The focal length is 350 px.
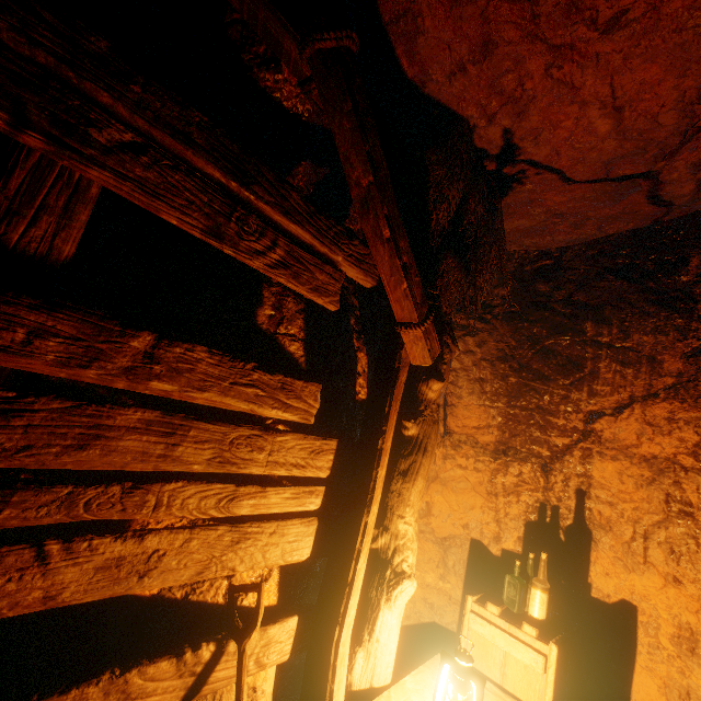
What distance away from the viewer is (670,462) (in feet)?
8.96

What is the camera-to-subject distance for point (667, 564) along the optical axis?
262 centimetres

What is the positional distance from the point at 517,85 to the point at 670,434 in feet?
9.30

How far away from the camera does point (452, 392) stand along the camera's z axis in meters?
3.98

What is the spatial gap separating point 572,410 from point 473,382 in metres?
0.97

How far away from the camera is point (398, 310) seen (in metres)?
2.24

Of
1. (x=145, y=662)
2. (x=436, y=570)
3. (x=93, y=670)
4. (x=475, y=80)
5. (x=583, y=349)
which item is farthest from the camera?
(x=436, y=570)

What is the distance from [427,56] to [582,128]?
3.86 feet

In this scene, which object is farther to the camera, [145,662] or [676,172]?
[676,172]

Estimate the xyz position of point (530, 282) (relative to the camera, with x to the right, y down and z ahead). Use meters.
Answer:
(2.06, -0.78, 4.00)

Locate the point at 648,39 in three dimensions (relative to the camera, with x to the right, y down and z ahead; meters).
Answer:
(1.57, -1.64, 1.85)

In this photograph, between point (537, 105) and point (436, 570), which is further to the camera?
point (436, 570)

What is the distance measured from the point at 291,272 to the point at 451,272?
1.41 meters

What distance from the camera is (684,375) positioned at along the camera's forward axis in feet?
9.42

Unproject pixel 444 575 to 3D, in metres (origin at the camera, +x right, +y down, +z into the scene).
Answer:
(1.00, 2.40, 3.74)

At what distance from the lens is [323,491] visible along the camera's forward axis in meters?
2.19

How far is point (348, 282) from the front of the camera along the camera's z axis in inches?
119

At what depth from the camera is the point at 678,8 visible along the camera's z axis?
170cm

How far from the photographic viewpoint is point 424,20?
2.08 m

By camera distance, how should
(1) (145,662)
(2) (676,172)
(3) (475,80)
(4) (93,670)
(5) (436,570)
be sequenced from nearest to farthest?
1. (1) (145,662)
2. (4) (93,670)
3. (3) (475,80)
4. (2) (676,172)
5. (5) (436,570)

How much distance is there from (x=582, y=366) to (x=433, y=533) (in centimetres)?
236

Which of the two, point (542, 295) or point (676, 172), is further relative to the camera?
point (542, 295)

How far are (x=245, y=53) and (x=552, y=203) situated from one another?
2863mm
